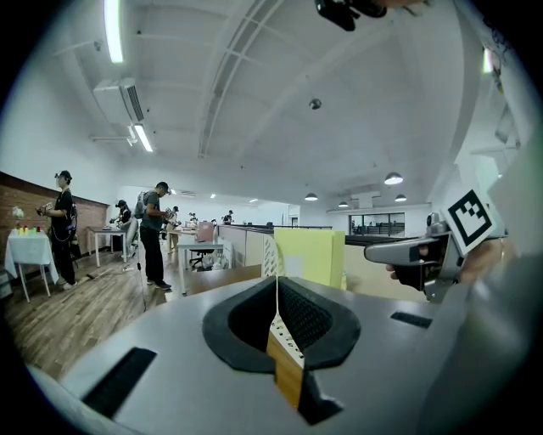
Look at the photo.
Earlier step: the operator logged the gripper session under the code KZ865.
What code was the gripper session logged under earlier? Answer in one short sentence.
The gripper session was logged under the code KZ865.
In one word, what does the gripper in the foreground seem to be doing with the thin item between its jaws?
Gripping
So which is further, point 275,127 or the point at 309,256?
point 275,127
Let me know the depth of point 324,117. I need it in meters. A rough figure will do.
2.5
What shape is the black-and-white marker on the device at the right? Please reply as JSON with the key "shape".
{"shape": "square"}
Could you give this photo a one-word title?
Workshop
